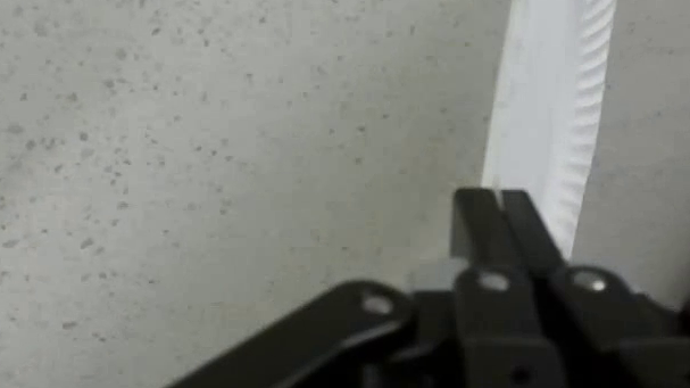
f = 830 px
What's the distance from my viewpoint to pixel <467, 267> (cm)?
13.2
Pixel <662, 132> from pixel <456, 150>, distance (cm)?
17.9
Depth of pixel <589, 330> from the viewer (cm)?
11.5
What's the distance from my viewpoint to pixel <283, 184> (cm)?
32.7
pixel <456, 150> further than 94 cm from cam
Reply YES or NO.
NO
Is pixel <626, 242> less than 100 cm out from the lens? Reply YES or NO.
YES
